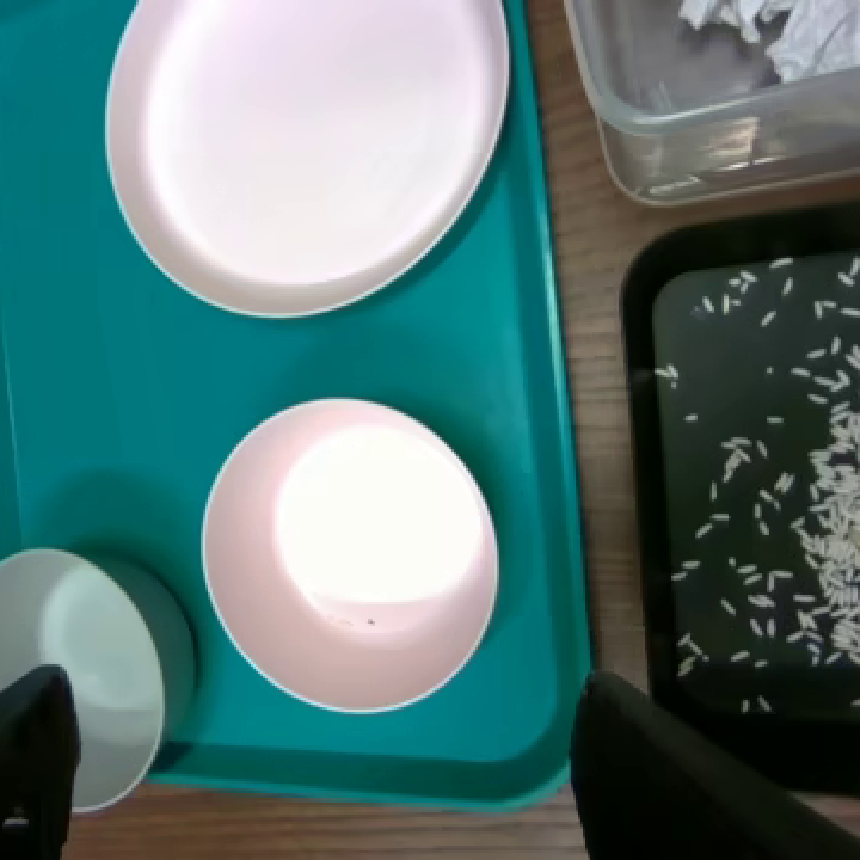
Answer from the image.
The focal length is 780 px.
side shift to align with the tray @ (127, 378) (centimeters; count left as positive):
9.8
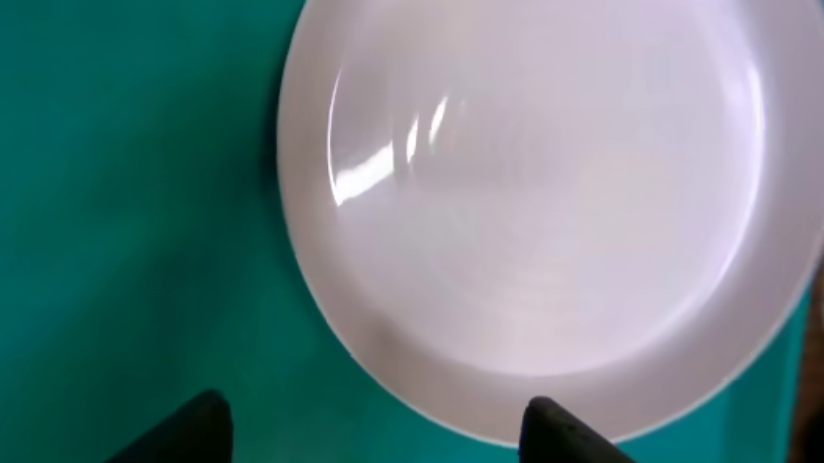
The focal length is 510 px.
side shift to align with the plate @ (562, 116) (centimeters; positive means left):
-6.2
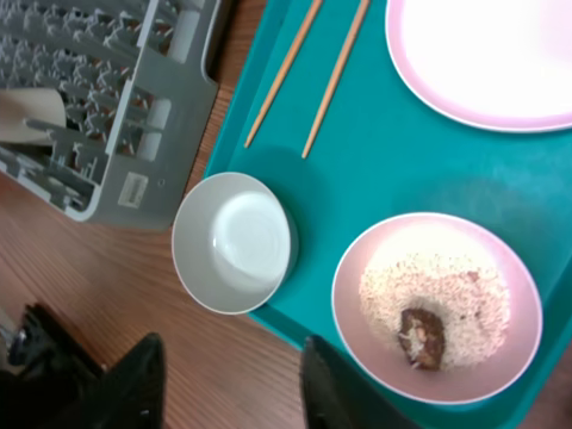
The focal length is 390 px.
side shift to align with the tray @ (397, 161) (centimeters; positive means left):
-12.9
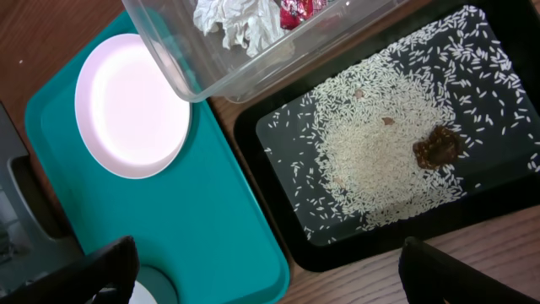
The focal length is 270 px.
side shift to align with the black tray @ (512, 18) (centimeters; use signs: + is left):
-21.3
